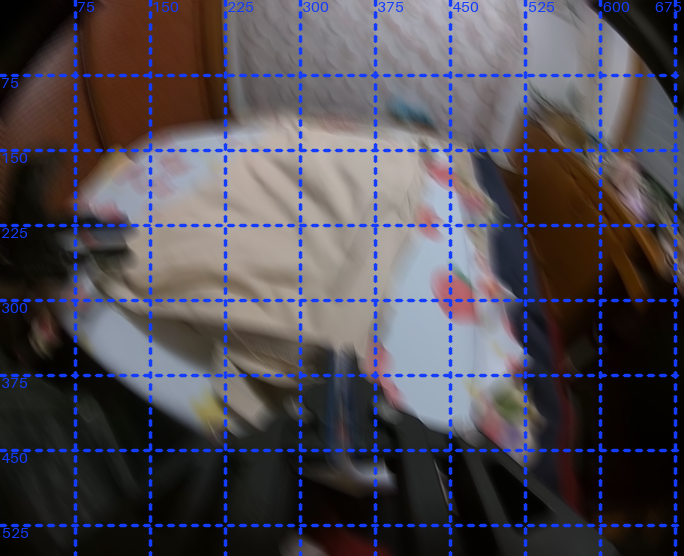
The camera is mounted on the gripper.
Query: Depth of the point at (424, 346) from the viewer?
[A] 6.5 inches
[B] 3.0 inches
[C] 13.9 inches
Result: [A] 6.5 inches
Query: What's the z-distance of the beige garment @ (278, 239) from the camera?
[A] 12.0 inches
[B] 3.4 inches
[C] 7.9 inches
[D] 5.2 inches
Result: [C] 7.9 inches
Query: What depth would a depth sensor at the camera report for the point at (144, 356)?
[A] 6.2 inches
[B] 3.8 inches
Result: [A] 6.2 inches
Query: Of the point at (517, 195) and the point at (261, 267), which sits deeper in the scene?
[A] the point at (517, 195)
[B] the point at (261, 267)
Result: [A] the point at (517, 195)
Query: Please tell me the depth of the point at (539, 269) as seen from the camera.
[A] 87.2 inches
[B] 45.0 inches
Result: [B] 45.0 inches
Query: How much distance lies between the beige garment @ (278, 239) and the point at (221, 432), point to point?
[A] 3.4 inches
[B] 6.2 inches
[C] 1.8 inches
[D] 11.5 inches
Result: [B] 6.2 inches
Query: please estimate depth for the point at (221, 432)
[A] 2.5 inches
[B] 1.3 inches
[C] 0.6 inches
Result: [A] 2.5 inches
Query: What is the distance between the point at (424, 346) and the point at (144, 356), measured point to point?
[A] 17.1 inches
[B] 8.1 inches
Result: [B] 8.1 inches
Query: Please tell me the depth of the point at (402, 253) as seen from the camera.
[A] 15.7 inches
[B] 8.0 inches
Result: [B] 8.0 inches
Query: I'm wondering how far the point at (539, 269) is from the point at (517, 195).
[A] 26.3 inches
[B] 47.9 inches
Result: [A] 26.3 inches
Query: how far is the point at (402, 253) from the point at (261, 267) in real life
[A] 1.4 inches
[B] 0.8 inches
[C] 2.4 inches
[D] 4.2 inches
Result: [D] 4.2 inches
